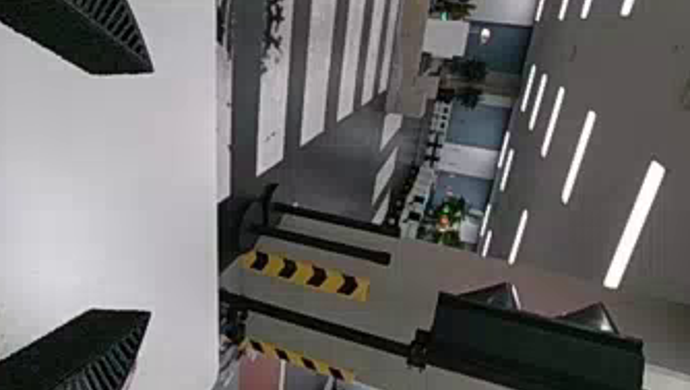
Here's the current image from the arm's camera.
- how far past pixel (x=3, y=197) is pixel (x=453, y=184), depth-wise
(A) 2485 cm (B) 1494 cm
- B
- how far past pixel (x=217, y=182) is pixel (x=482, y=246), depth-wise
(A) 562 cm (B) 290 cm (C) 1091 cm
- C
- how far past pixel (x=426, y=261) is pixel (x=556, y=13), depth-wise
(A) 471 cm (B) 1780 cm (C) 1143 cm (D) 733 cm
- D
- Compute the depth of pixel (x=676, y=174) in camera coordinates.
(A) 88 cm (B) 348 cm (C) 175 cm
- B
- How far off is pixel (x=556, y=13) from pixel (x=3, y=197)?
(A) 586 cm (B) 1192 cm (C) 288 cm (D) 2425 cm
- B
